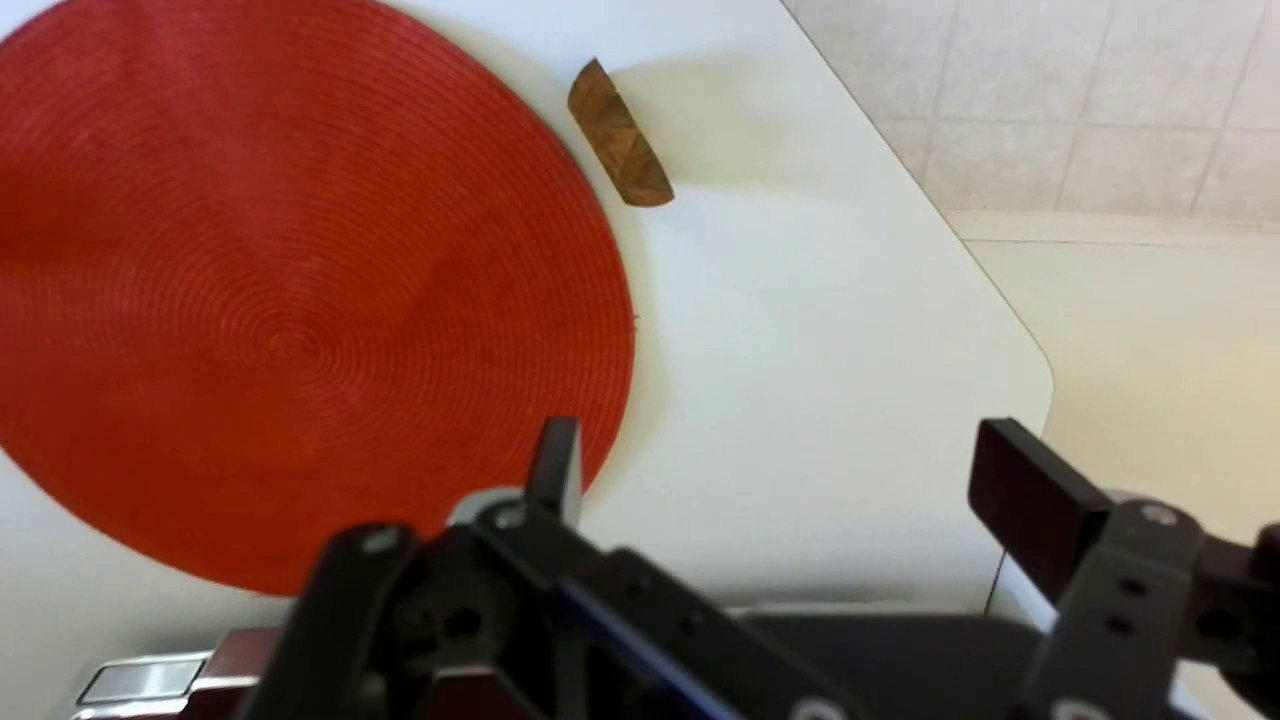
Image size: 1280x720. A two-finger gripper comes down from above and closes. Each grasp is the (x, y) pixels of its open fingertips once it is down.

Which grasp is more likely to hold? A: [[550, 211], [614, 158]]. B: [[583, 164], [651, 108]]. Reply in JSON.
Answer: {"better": "B", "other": "finger_hits_object"}

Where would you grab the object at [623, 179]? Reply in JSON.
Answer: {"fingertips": [[578, 160], [656, 111]]}

